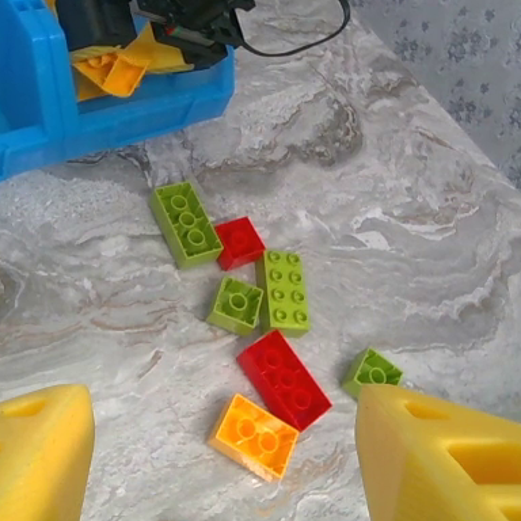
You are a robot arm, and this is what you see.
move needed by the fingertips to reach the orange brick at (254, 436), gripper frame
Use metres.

0.020 m to the right, 0.199 m down and 0.173 m forward

